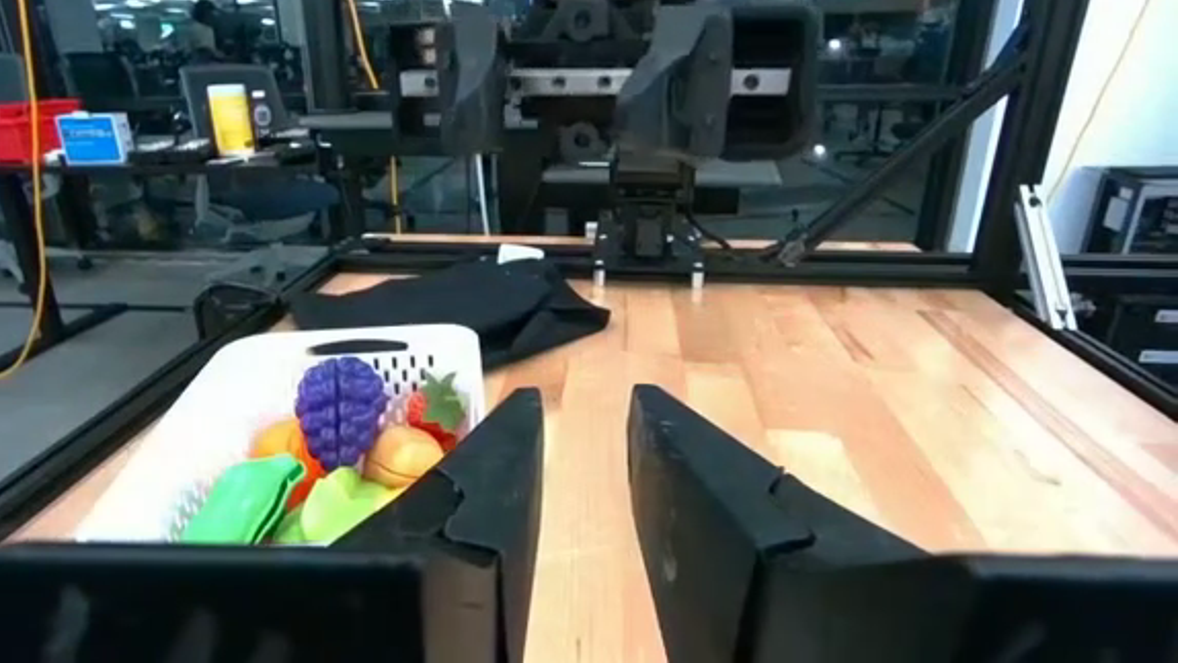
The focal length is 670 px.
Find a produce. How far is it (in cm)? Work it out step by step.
Position in the image: (341, 403)
Endpoints: (326, 360), (361, 457)
Apparent size = sqrt((361 - 326)**2 + (457 - 360)**2) = 103 px
Actual size ~ 6.0 cm
Depth = focal length * actual size / apparent size = 670 * 6.0 / 103 = 39.0 cm
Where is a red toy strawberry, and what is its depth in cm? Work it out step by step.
Position in the image: (436, 409)
Endpoints: (419, 391), (461, 420)
Apparent size = sqrt((461 - 419)**2 + (420 - 391)**2) = 51 px
Actual size ~ 3.1 cm
Depth = focal length * actual size / apparent size = 670 * 3.1 / 51 = 40.7 cm
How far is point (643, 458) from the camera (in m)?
0.092
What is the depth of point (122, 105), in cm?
360.0
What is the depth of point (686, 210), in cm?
72.6
